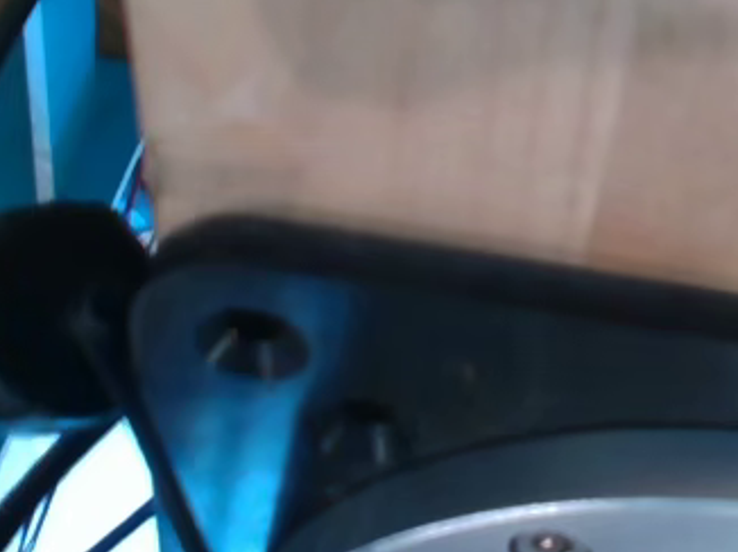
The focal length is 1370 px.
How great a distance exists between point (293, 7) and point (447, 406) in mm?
49

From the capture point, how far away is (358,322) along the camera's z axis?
0.140 meters

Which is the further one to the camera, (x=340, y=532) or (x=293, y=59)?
(x=340, y=532)

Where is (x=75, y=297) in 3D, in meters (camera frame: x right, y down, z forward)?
(-0.032, 0.002, 0.154)

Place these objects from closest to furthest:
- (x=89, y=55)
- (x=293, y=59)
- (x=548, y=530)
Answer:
(x=293, y=59) < (x=548, y=530) < (x=89, y=55)

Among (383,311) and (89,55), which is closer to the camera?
(383,311)

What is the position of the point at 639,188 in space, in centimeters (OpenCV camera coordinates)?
(2.5, -0.8, 12.7)

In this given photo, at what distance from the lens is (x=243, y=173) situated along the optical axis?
13.4cm

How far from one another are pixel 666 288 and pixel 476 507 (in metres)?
0.029

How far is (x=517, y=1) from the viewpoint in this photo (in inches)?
4.46

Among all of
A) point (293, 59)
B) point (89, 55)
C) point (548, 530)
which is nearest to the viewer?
point (293, 59)

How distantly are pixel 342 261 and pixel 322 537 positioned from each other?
0.033m

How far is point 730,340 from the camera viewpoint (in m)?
0.133

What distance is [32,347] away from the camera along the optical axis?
0.497ft

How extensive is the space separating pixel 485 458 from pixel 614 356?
0.056 ft

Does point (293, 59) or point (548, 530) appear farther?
point (548, 530)

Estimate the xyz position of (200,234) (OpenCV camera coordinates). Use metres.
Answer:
(-0.017, -0.004, 0.140)

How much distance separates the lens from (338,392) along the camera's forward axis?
0.149m

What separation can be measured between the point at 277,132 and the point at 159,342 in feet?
0.104

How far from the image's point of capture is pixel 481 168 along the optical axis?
128 millimetres

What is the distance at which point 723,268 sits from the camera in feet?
0.434

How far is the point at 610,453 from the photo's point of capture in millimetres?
135
